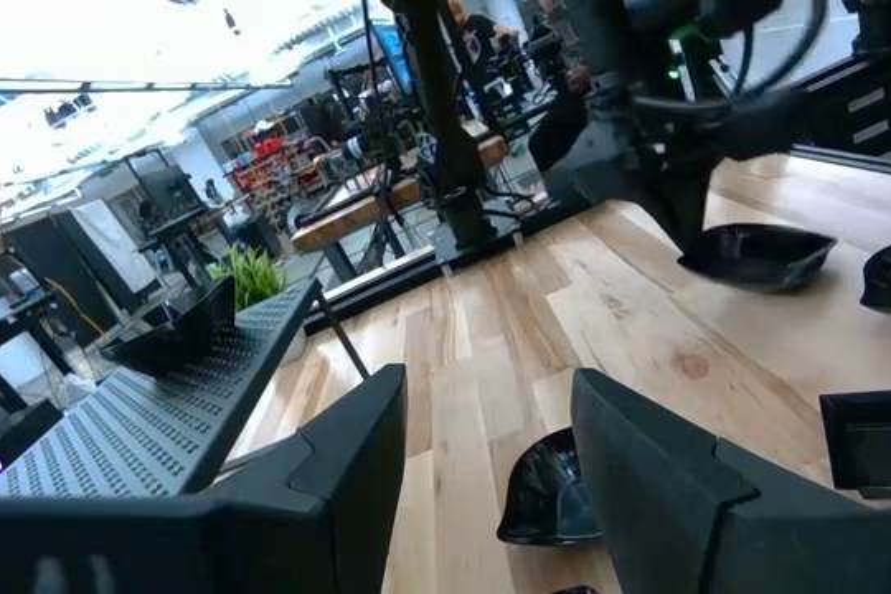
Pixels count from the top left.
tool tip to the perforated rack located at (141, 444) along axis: 178 millimetres
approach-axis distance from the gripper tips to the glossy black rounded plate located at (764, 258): 305 millimetres
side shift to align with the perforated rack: 201 millimetres to the left
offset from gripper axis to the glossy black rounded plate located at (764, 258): 234 millimetres to the right; 54 millimetres down
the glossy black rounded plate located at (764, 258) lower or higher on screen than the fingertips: higher
